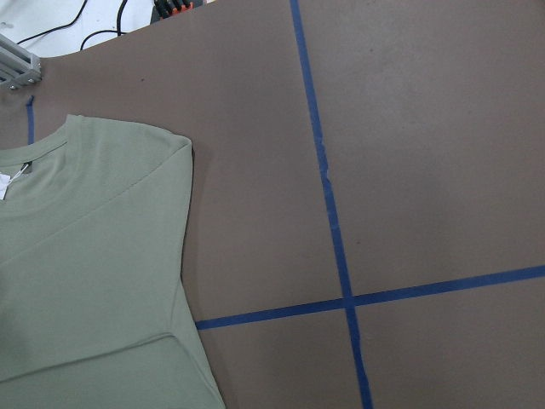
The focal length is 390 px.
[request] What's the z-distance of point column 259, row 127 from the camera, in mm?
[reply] 461mm
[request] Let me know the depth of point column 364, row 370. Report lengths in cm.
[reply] 38.1cm
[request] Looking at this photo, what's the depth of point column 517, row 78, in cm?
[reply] 39.3cm
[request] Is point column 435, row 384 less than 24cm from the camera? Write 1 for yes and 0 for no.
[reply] 0
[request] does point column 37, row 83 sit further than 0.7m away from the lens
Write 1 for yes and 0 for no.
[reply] 0
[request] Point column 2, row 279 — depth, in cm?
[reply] 52.0cm
